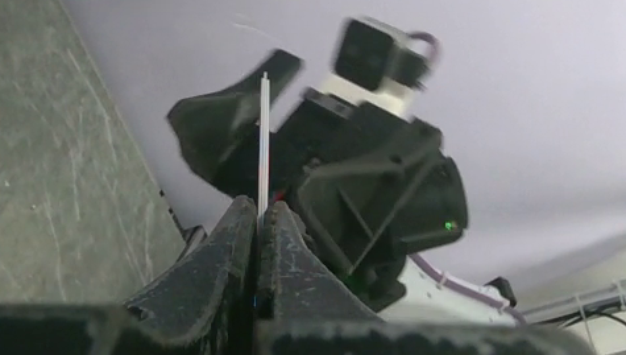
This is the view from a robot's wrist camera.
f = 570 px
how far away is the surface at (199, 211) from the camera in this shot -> 87.5 centimetres
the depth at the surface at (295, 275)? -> 9.3 centimetres
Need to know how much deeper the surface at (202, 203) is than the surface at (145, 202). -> 12.0 centimetres
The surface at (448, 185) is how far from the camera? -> 41.5 centimetres
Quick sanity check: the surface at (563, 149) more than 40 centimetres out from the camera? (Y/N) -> Y
